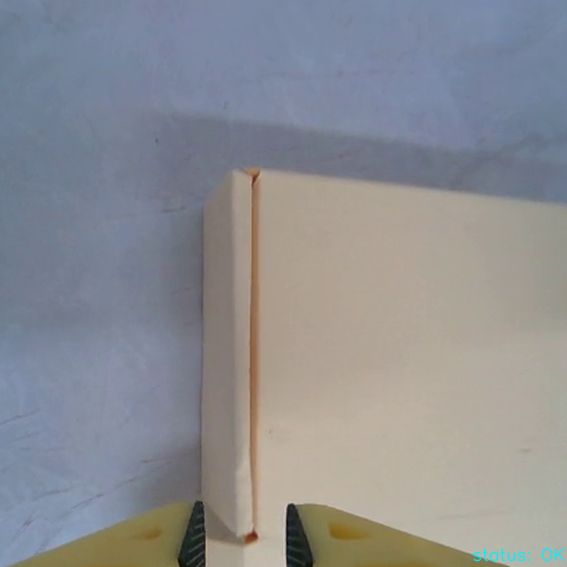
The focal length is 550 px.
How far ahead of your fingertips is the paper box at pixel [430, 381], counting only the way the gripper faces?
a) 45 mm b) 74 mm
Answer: b)
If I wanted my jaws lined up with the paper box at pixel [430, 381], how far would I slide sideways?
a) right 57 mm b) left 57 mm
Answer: a)
